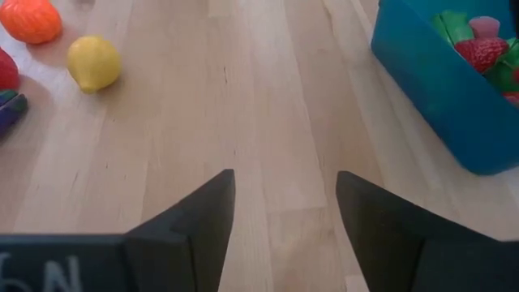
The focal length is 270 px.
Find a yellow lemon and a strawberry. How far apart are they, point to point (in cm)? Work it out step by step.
Yellow lemon: pixel (92, 57), depth ≈ 23.3 cm
Strawberry: pixel (480, 51), depth ≈ 21.6 cm
Gap across the image ≈ 33.1 cm
Depth gap = 23.3 - 21.6 = 1.7 cm
Total distance = √(gap across the image² + depth gap²) = √(33.1² + 1.7²) = 33.1 cm
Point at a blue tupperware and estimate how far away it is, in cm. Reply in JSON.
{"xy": [471, 116], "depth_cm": 19.2}
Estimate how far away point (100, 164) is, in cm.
22.0
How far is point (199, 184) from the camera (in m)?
0.21
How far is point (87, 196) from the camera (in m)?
0.21
